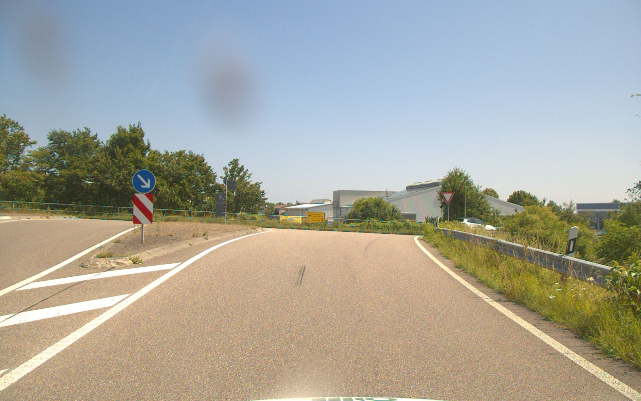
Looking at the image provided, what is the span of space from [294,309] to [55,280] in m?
4.52

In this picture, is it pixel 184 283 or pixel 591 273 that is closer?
pixel 591 273

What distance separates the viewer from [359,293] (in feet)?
28.7

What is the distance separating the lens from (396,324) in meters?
6.61

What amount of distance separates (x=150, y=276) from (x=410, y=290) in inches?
186

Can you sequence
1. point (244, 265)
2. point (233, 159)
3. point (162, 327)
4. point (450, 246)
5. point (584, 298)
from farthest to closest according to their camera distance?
1. point (233, 159)
2. point (450, 246)
3. point (244, 265)
4. point (584, 298)
5. point (162, 327)

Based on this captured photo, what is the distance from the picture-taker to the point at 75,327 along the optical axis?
6173 millimetres

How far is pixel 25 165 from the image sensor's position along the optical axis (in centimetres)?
5442

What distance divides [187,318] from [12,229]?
55.2ft

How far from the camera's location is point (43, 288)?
8449 mm

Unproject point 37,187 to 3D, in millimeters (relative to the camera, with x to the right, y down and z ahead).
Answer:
(-26923, -849, 50366)

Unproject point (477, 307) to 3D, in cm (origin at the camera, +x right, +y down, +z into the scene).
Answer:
(224, 156, 797)

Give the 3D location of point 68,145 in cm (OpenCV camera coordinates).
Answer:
(-2537, -487, 5325)

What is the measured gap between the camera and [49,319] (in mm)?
6475

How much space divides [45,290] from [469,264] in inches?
355

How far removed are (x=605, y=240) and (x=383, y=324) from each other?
1215 centimetres

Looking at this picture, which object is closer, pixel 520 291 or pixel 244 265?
pixel 520 291

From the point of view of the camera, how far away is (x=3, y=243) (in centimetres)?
1511

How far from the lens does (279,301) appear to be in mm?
7903

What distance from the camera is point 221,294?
327 inches

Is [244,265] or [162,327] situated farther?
[244,265]

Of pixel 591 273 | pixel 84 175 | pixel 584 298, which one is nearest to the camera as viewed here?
pixel 584 298

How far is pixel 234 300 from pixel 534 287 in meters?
4.67
